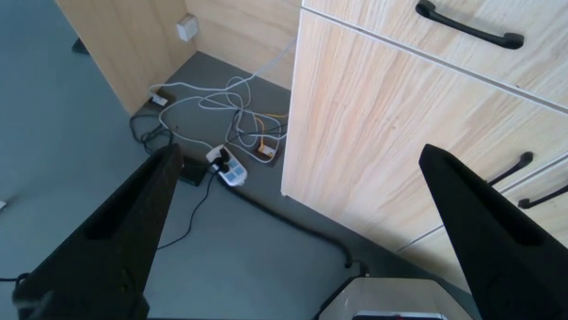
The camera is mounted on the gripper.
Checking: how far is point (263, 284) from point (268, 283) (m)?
0.015 meters
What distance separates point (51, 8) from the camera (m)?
1.429 meters
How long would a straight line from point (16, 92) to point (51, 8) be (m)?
0.487 meters
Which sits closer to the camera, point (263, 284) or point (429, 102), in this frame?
point (429, 102)
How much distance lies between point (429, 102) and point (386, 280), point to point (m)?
0.496 meters
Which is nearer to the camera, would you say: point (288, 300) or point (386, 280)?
point (386, 280)
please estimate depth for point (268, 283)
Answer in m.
0.952 meters
